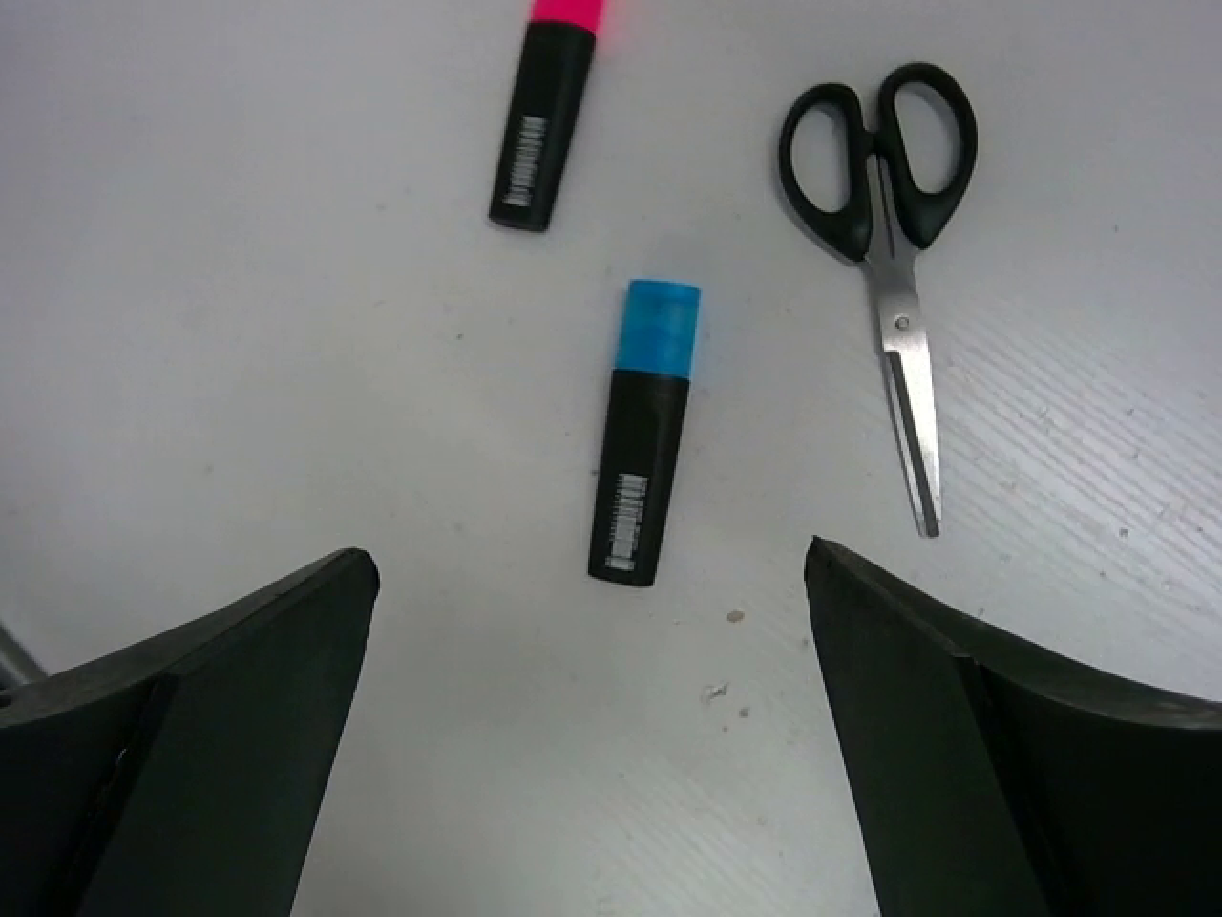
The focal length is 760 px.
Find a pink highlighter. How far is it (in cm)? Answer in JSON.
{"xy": [558, 48], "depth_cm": 27.1}
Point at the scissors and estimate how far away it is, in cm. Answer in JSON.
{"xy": [884, 195], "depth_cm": 25.4}
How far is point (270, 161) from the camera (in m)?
0.31
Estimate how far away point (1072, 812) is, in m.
0.06
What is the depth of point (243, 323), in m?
0.31
